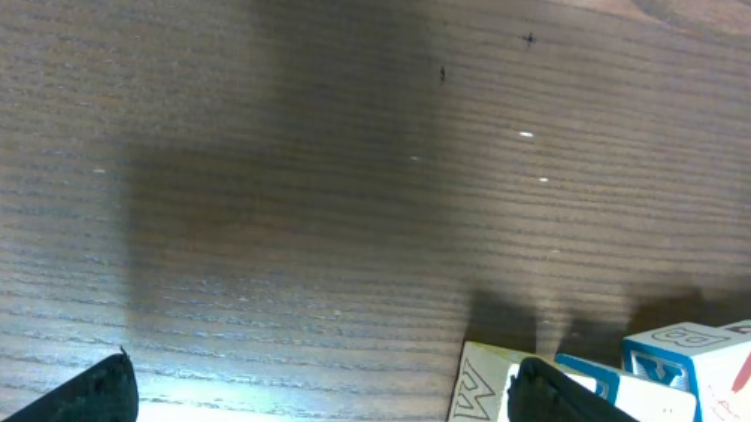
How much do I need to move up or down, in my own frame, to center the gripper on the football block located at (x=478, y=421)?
2.0 inches down.
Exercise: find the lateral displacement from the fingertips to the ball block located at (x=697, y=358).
4.8 inches to the right.
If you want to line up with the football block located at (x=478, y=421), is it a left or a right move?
Right.
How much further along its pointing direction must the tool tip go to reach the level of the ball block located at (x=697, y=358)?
1.9 inches.
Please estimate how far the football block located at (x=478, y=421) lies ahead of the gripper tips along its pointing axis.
1.4 inches.
